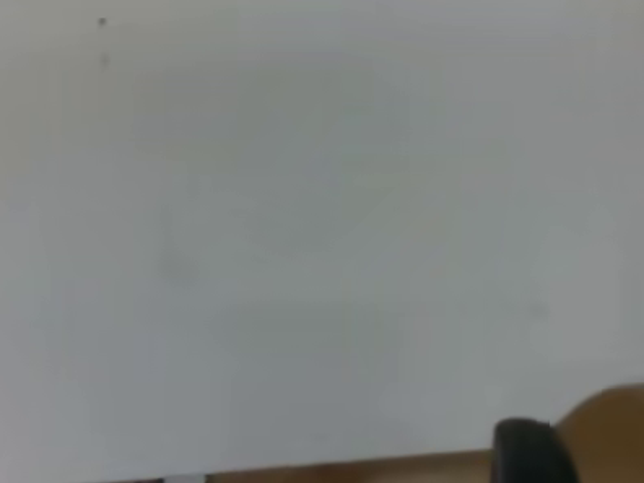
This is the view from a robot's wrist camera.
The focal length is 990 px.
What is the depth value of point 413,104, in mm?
507
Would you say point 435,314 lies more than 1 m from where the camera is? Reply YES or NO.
NO
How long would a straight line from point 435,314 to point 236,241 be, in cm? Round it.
10
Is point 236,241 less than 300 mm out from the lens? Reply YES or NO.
NO
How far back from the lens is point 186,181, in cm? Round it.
50
